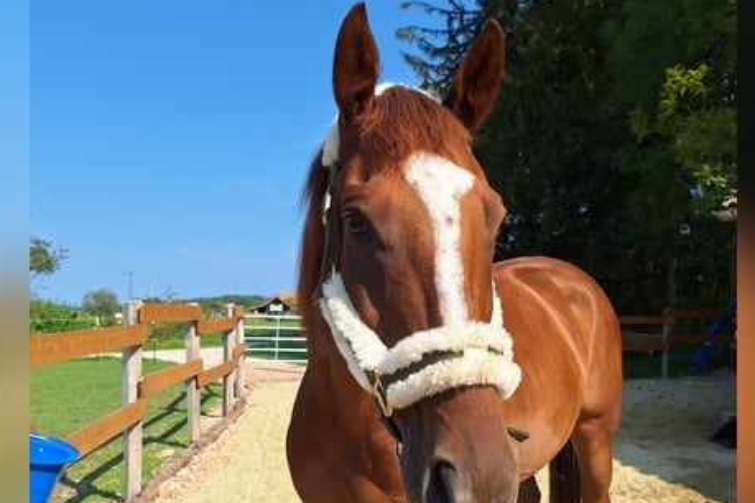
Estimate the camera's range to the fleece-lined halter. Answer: The depth is 117.1 centimetres.
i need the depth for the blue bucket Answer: It's roughly 252.6 centimetres from the lens.
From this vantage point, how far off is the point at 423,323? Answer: Estimated at 120.3 centimetres.
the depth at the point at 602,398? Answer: Roughly 240.9 centimetres from the viewpoint.
